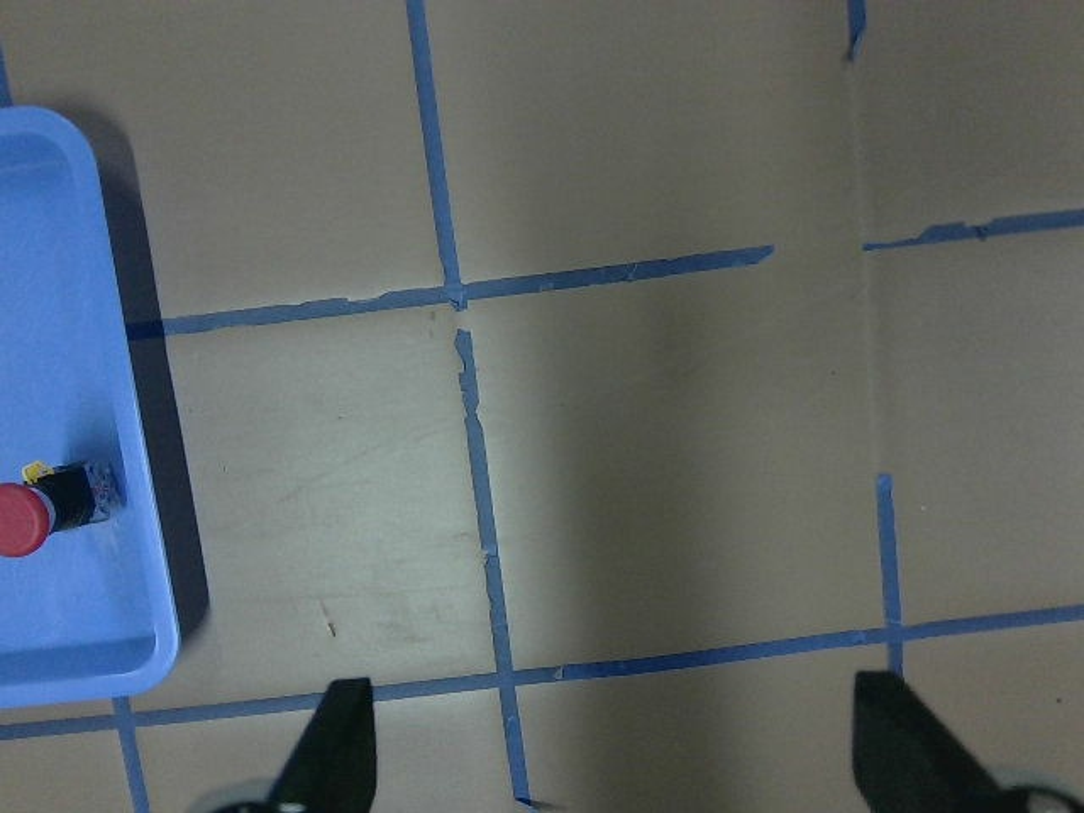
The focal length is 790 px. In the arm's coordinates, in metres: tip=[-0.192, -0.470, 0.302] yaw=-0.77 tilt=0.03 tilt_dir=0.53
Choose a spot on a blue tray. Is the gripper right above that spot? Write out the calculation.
Blue tray: at (88, 617)
Spot straight below the gripper: (568, 461)
Offset right in the picture ≈ -0.294 m
Offset up in the picture ≈ -0.090 m
Picture right, in the arm's axes = (cos(yaw), sin(yaw)) = (cos(-0.77), sin(-0.77)) = (0.718, -0.696)
Picture up, in the arm's axes = (-sin(yaw), cos(yaw)) = (0.696, 0.718)
Move = offset right × picture right + offset up × picture up = -0.294 × (0.718, -0.696) + (-0.090) × (0.696, 0.718) = (-0.274, 0.140) m
Target = tip + move = (-0.192, -0.470) + (-0.274, 0.140) = (-0.466, -0.330) m
Length of the move = √((-0.274)² + 0.140²) = 0.308 m
Lined up (within 0.02 m)? 0.308 ≥ 0.02, so no
